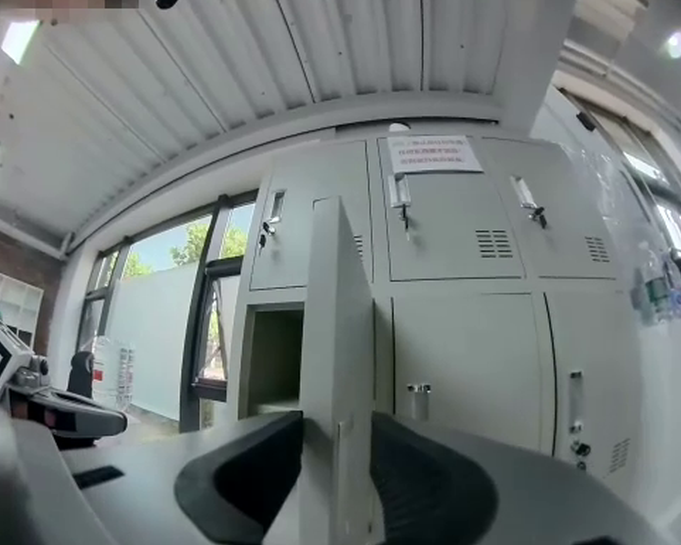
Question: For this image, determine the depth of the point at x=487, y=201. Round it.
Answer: Around 41 centimetres.

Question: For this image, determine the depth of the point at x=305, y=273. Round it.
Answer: Around 42 centimetres.

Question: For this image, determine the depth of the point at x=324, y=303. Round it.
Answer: Around 12 centimetres.

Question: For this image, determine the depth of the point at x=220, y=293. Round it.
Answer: Around 145 centimetres.

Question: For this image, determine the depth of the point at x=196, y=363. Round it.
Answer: Around 115 centimetres.

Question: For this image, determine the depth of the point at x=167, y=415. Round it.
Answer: Around 113 centimetres.

